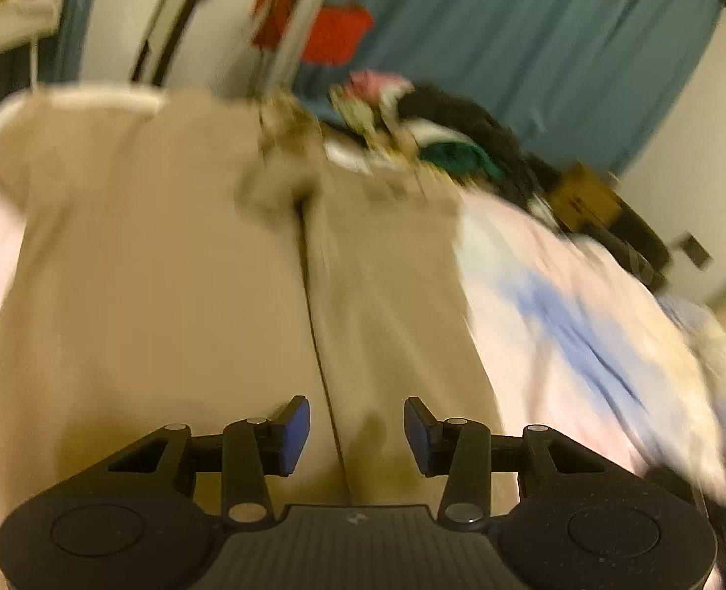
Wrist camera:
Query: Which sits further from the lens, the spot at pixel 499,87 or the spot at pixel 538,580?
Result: The more distant is the spot at pixel 499,87.
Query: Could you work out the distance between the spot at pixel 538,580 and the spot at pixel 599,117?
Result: Estimated: 1.81 metres.
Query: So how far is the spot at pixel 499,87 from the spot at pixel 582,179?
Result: Estimated: 0.53 metres.
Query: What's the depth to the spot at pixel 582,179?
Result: The spot at pixel 582,179 sits about 1.34 metres away.
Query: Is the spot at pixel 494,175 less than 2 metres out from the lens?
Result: Yes.
